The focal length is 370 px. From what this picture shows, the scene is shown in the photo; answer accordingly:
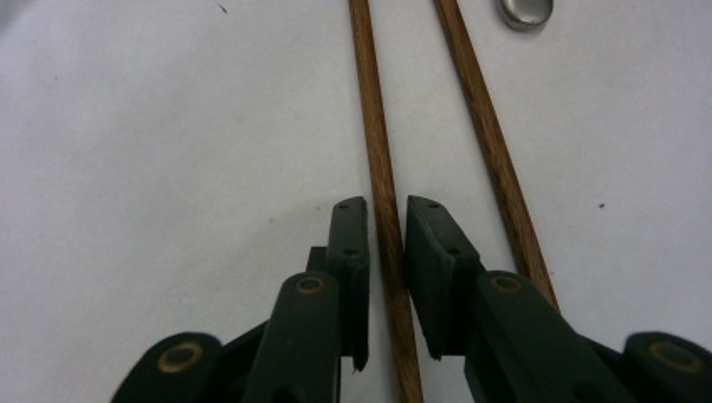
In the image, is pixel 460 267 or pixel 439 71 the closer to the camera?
pixel 460 267

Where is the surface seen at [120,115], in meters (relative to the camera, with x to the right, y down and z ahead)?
(-0.071, -0.026, 0.110)

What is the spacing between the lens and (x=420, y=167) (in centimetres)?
11.4

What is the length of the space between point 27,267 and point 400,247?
0.354 feet

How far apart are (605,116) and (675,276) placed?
56 mm

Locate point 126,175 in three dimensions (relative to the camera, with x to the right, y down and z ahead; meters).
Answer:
(-0.069, -0.008, 0.109)

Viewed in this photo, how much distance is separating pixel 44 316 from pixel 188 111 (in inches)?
2.86

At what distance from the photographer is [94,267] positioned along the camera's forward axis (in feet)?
0.349

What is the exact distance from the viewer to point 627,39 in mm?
120

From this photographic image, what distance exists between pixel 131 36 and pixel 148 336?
0.091 metres

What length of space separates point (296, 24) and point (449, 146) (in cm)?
6.2

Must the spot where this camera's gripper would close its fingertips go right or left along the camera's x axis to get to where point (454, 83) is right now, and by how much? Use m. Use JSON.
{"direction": "right", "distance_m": 0.022}

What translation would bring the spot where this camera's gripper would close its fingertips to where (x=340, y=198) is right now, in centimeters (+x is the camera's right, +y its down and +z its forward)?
(-1.4, -0.8, -0.2)

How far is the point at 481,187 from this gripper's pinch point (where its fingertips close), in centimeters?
3.2

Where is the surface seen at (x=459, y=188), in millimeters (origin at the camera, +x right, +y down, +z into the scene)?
(32, -4, 114)

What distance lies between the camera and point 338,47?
115 mm

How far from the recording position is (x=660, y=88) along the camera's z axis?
119mm

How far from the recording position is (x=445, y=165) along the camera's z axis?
0.374 ft

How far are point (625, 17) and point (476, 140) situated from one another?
67mm

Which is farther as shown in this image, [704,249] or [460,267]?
[704,249]

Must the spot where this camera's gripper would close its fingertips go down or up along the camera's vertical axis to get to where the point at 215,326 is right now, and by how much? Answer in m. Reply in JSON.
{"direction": "down", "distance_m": 0.029}

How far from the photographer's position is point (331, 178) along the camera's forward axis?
4.41 inches

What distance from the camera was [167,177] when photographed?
109 mm

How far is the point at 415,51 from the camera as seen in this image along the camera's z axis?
11.6 cm
